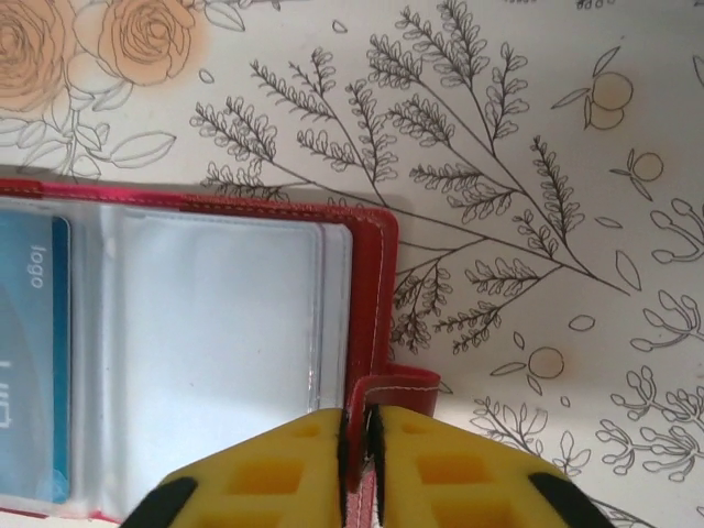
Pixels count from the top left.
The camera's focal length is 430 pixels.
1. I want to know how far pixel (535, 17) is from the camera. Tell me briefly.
The depth is 10.3cm.
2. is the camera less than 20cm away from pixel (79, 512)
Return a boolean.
True
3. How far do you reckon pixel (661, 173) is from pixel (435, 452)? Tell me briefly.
My estimate is 8.8cm.
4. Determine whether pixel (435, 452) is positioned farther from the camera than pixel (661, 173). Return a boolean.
False
